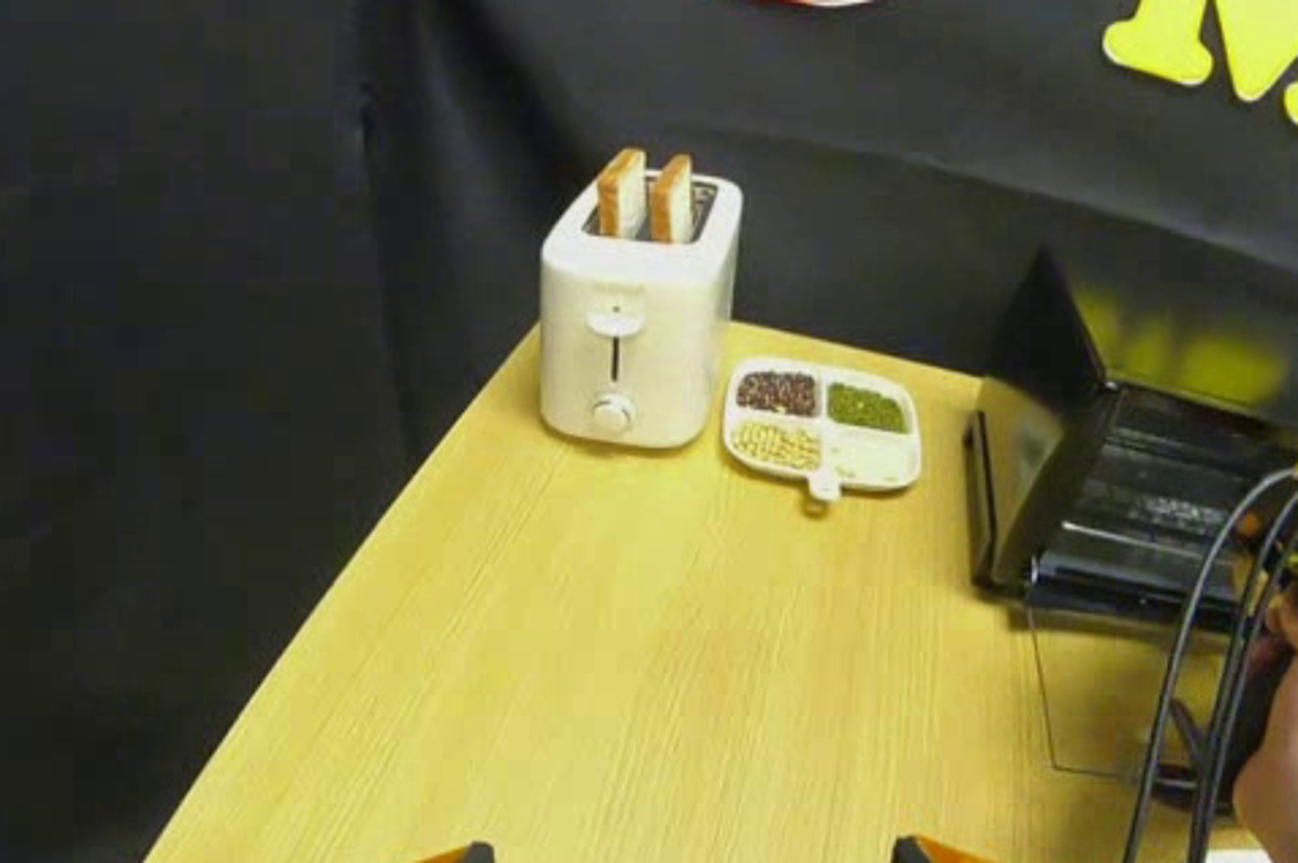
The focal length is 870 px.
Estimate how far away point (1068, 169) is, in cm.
72.8
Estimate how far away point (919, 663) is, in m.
0.51
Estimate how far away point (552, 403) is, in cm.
59.3
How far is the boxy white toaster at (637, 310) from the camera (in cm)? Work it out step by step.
Actual span ≈ 12.4 cm
Edges: (541, 310), (731, 310)
Apparent span = 731 - 541 = 190 px
Depth = focal length · actual span / apparent span = 870 · 12.4 / 190 = 56.8 cm
